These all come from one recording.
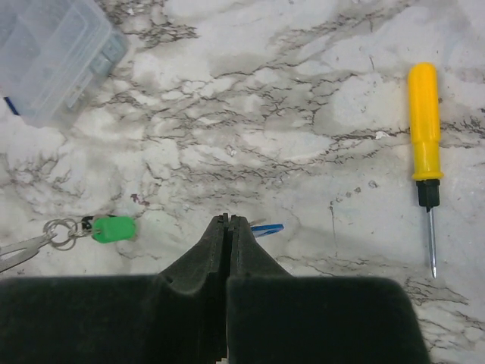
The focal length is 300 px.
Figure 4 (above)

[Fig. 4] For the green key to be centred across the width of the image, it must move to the right.
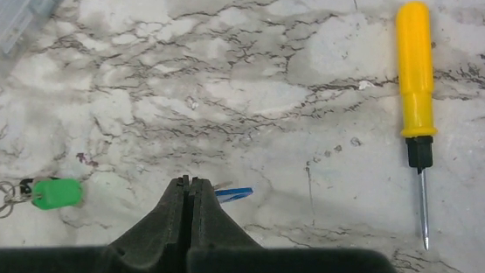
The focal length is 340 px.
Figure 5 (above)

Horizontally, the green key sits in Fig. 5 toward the left.
